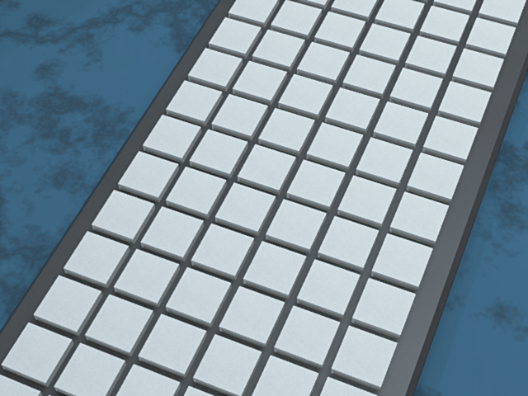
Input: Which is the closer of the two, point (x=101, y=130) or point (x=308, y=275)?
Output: Point (x=308, y=275)
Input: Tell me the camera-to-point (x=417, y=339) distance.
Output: 289mm
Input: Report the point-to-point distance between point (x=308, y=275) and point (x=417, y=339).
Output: 41mm
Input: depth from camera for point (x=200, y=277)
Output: 300mm
